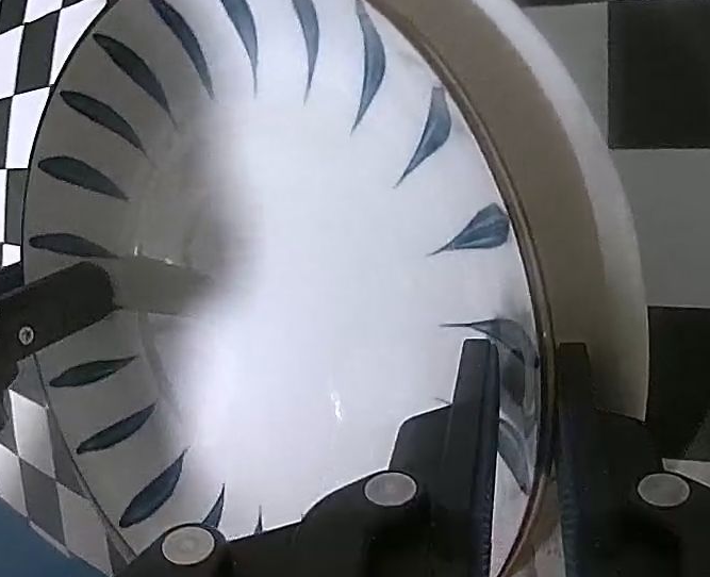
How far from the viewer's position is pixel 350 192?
163mm

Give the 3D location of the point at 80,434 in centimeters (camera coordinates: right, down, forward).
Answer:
(-9.6, 5.1, 20.7)

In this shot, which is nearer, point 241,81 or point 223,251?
point 241,81

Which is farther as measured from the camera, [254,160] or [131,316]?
[131,316]

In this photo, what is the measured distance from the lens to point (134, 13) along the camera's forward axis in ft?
0.549

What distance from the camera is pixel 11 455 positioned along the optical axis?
342 millimetres

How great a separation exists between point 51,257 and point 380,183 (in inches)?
4.81

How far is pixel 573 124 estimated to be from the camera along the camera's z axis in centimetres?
11.4

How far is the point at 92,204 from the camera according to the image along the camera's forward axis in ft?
0.673

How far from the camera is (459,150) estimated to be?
13.8 cm

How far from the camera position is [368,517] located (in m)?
0.077

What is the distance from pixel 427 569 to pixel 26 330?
0.143 meters

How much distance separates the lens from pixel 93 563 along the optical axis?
302 millimetres

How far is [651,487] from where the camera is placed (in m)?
0.074

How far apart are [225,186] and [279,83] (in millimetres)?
37

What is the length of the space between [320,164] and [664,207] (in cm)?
8.7

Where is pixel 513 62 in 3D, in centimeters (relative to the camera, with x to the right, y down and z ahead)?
(2.9, -4.2, 11.5)

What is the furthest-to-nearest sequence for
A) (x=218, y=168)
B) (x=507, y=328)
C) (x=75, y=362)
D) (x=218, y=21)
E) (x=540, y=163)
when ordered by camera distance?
(x=75, y=362) > (x=218, y=168) > (x=218, y=21) > (x=507, y=328) > (x=540, y=163)

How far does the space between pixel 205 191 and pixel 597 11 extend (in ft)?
0.403

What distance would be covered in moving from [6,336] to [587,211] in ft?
0.491

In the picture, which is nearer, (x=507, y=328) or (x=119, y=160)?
(x=507, y=328)

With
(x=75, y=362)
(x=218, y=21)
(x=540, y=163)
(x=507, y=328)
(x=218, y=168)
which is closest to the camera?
(x=540, y=163)

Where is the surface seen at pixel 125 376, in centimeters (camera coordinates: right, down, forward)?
(-8.0, 3.1, 21.5)
